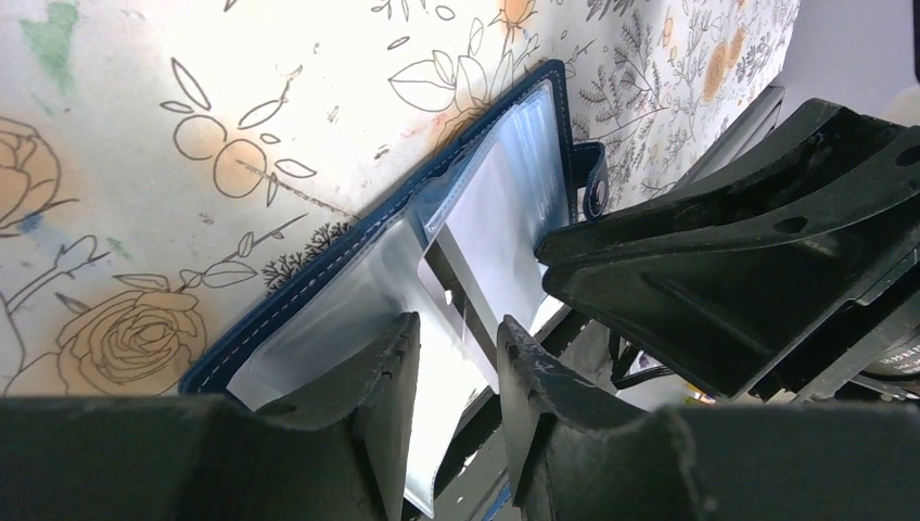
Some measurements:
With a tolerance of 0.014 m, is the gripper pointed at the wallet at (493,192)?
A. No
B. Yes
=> A
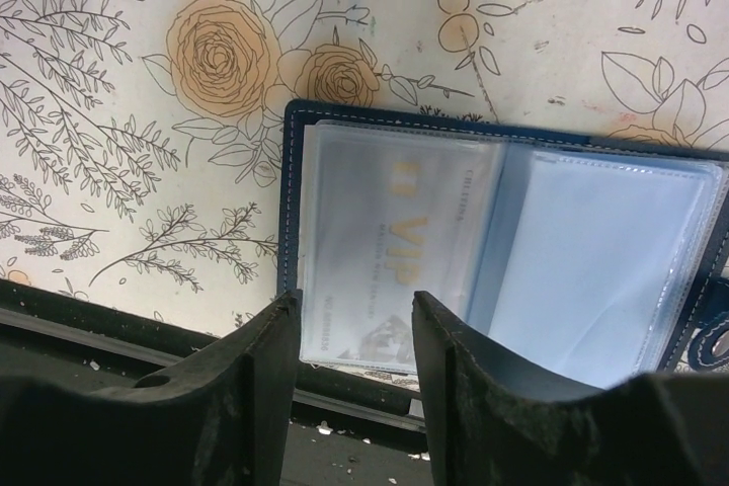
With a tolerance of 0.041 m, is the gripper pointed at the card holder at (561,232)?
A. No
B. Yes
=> A
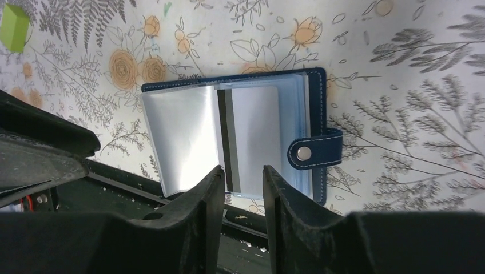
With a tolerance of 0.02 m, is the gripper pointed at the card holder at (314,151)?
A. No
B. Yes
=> A
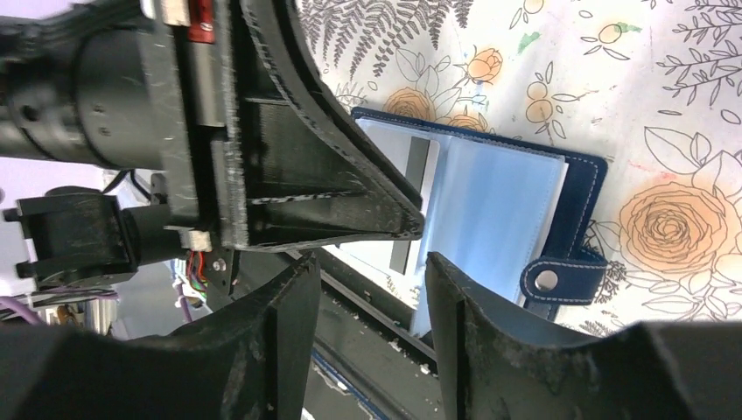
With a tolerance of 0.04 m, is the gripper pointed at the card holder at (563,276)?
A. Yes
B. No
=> B
